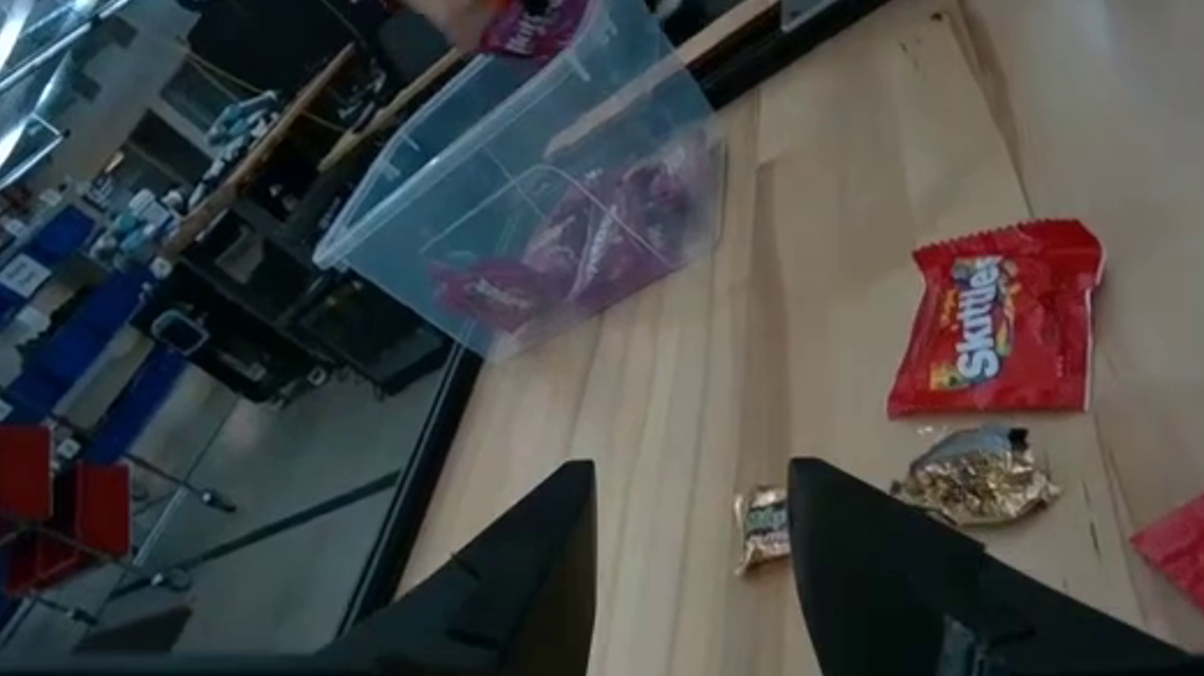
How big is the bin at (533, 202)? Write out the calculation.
Actual size ≈ 24.5 cm
Edge pixels: (413, 306), (686, 73)
Size in pixels = √((686 - 413)² + (306 - 73)²) = 359 px
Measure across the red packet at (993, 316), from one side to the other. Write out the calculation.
Actual size ≈ 6.3 cm
Edge pixels: (914, 320), (1090, 313)
Size in pixels = √((1090 - 914)² + (320 - 313)²) = 176 px
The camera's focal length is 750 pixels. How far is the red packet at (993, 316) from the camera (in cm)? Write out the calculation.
Depth = focal length × actual size / size in pixels = 750 × 6.3 / 176 = 26.8 cm
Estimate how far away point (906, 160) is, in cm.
38.5
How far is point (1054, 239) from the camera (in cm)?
27.0
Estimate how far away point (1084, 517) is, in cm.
22.1
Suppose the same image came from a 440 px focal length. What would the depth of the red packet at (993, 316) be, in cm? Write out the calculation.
Depth = focal length × actual size / size in pixels = 440 × 6.3 / 176 = 15.8 cm
